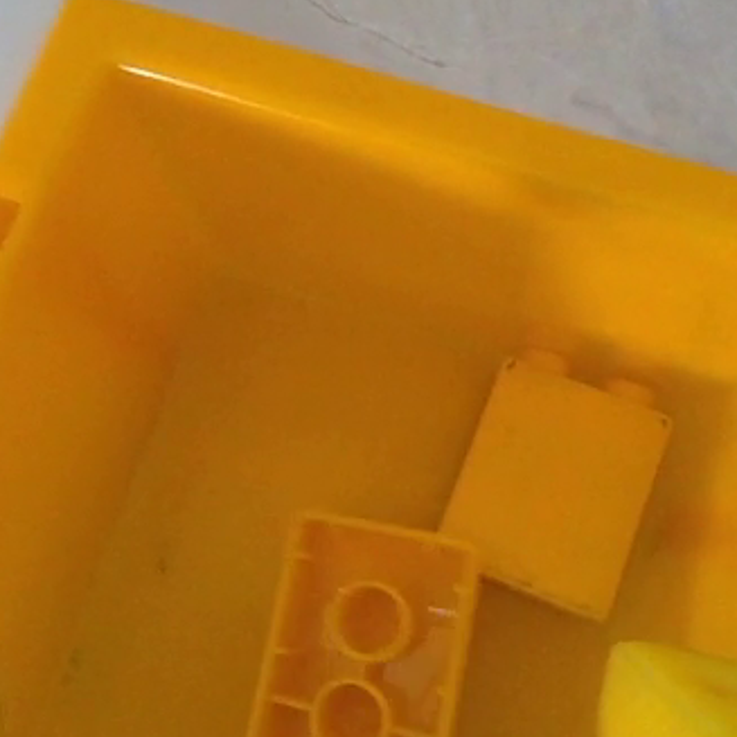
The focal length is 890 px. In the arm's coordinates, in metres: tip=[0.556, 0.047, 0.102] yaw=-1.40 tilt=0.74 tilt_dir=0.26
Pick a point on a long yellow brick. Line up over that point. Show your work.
Long yellow brick: pixel (350, 720)
Spot straight below the gripper: (322, 664)
Gap right in the image ≈ 0.005 m
Gap up in the image ≈ -0.008 m
Image right, in the arm's axes = (cos(yaw), sin(yaw)) = (cos(-1.40), sin(-1.40)) = (0.170, -0.985)
Image up, in the arm's axes = (-sin(yaw), cos(yaw)) = (0.985, 0.170)
Move = gap right × image right + gap up × image up = 0.005 × (0.170, -0.985) + (-0.008) × (0.985, 0.170) = (-0.007, -0.006) m
New position = tip + move = (0.556, 0.047) + (-0.007, -0.006) = (0.549, 0.041) m
Length of the move = √((-0.007)² + (-0.006)²) = 0.009 m
Lined up before the move (within 0.02 m)? 0.009 < 0.02, so yes
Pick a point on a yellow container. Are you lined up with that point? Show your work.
Yellow container: pixel (48, 382)
Spot straight below the gripper: (322, 664)
Gap right in the image ≈ -0.037 m
Gap up in the image ≈ 0.041 m
Image right, in the arm's axes = (cos(yaw), sin(yaw)) = (cos(-1.40), sin(-1.40)) = (0.170, -0.985)
Image up, in the arm's axes = (-sin(yaw), cos(yaw)) = (0.985, 0.170)
Move = gap right × image right + gap up × image up = -0.037 × (0.170, -0.985) + 0.041 × (0.985, 0.170) = (0.034, 0.043) m
New position = tip + move = (0.556, 0.047) + (0.034, 0.043) = (0.590, 0.090) m
Length of the move = √(0.034² + 0.043²) = 0.055 m
Lined up (within 0.02 m)? 0.055 ≥ 0.02, so no
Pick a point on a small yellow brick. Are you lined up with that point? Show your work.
Small yellow brick: pixel (562, 478)
Spot straight below the gripper: (322, 664)
Gap right in the image ≈ 0.042 m
Gap up in the image ≈ 0.030 m
Image right, in the arm's axes = (cos(yaw), sin(yaw)) = (cos(-1.40), sin(-1.40)) = (0.170, -0.985)
Image up, in the arm's axes = (-sin(yaw), cos(yaw)) = (0.985, 0.170)
Move = gap right × image right + gap up × image up = 0.042 × (0.170, -0.985) + 0.030 × (0.985, 0.170) = (0.037, -0.036) m
New position = tip + move = (0.556, 0.047) + (0.037, -0.036) = (0.593, 0.011) m
Length of the move = √(0.037² + (-0.036)²) = 0.052 m
Lined up (within 0.02 m)? 0.052 ≥ 0.02, so no
